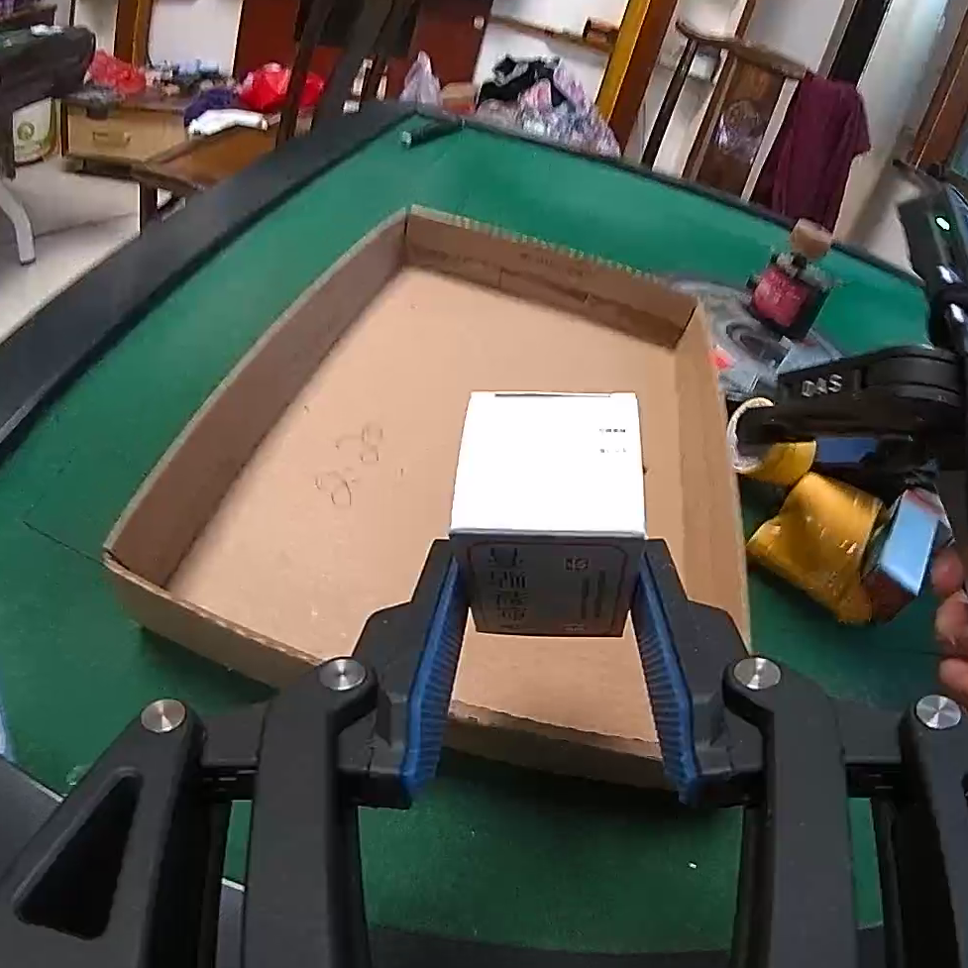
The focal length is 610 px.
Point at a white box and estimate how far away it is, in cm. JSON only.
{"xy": [549, 484], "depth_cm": 11.2}
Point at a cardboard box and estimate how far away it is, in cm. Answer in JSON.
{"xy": [295, 511], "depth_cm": 22.0}
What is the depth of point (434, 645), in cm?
8.8
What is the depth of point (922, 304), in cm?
74.4
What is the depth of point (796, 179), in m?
1.299
